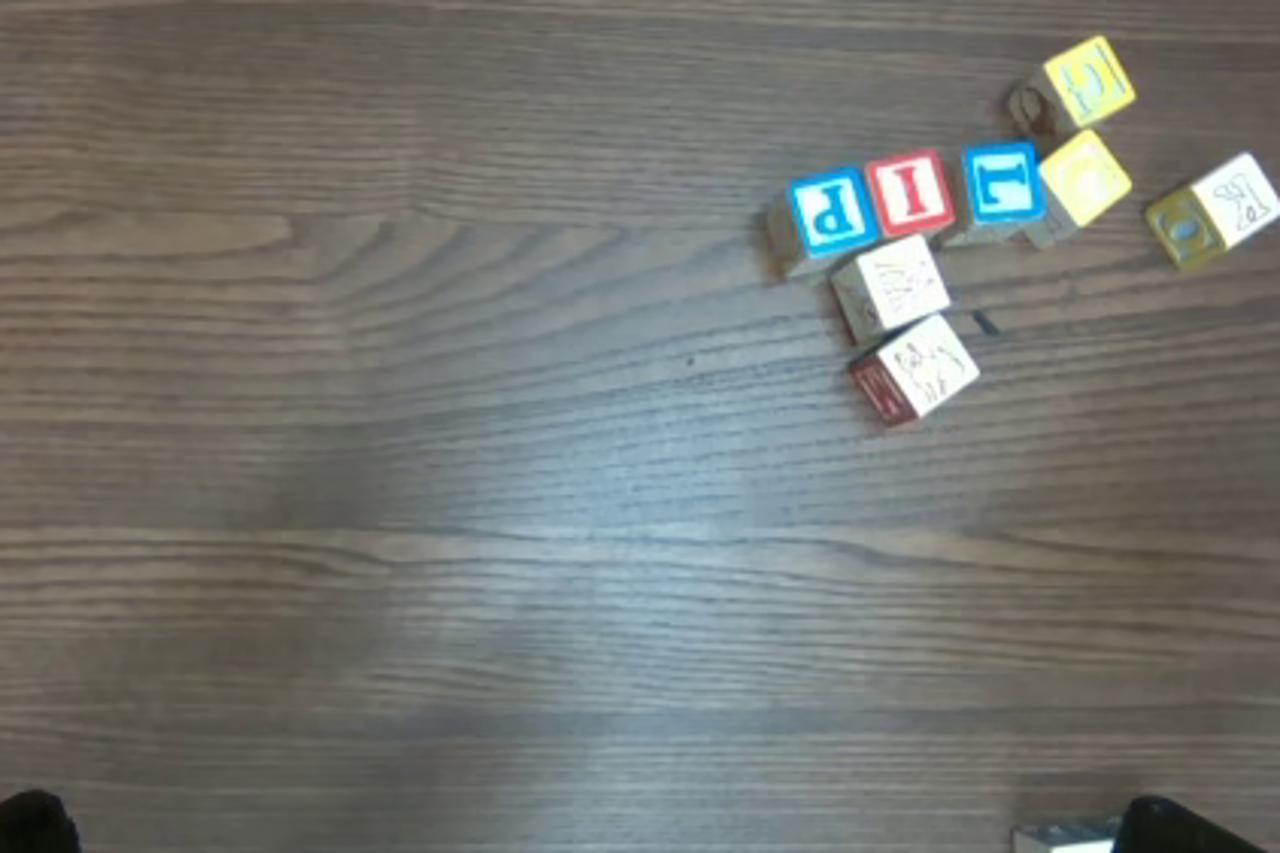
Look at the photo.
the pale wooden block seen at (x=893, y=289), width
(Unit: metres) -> approximately 0.037 m
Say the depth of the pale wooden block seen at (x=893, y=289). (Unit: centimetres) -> approximately 37.7 cm
